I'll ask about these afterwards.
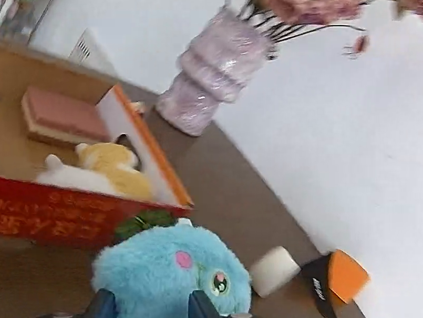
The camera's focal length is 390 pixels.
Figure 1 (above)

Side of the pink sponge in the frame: left.
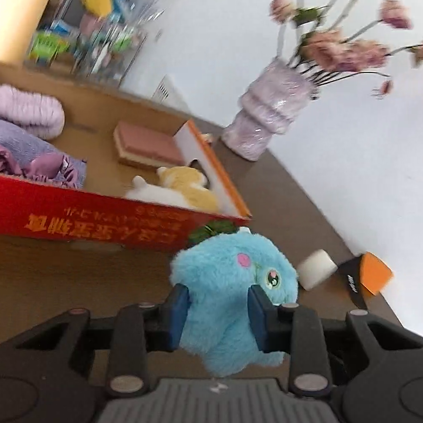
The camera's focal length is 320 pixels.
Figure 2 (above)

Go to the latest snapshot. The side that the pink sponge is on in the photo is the left.
